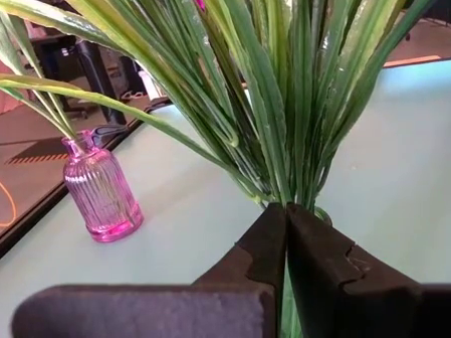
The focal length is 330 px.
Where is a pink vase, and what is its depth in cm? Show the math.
Position in the image: (93, 175)
Opposite edges: (75, 138), (122, 236)
Apparent size = √((122 - 75)² + (236 - 138)²) = 109 px
Real size ≈ 12.3 cm
Distance from the camera = focal length · real size / apparent size = 330 · 12.3 / 109 = 37.2 cm
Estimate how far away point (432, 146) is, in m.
0.438
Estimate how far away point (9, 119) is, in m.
4.491
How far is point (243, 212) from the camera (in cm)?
38.4
